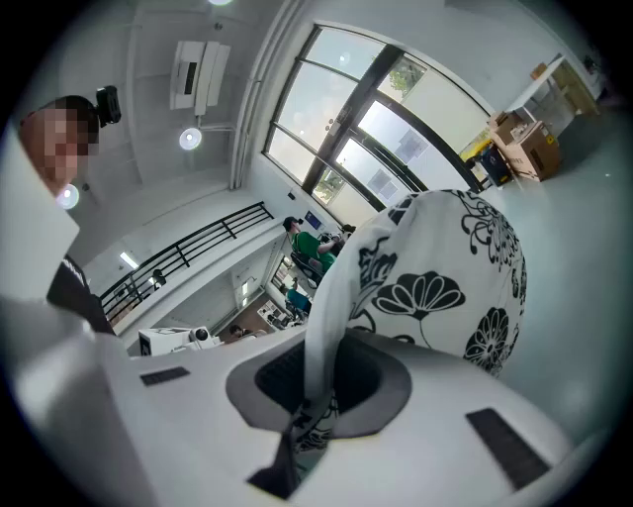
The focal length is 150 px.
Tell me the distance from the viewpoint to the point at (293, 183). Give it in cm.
357 cm

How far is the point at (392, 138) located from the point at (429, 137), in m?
0.63 m

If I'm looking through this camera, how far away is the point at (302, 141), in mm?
2974 mm

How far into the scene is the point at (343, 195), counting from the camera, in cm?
322 cm

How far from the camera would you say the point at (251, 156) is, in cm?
366 cm

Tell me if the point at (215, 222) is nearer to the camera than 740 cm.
yes

